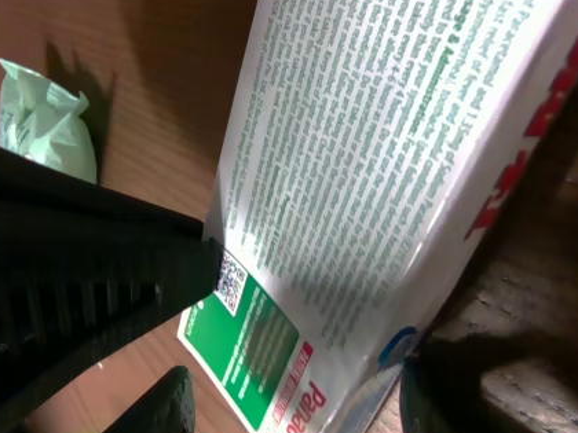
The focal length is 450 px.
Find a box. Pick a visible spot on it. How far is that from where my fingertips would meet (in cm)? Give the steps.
Where the fingertips would meet: pixel (284, 400), depth ~ 9.5 cm
Box: pixel (403, 87), depth ~ 6.3 cm
Forward = object depth - fingertip depth = 6.3 - 9.5 = -3.2 cm
Right of the fingertips ~ 1.7 cm
Down from the fingertips ~ -5.6 cm
Straight-line distance = sqrt(forward**2 + right**2 + down**2) = sqrt((-3.2)**2 + 1.7**2 + (-5.6)**2) = 6.7 cm
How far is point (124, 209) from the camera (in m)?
0.099
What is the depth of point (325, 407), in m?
0.088
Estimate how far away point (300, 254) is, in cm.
8.6
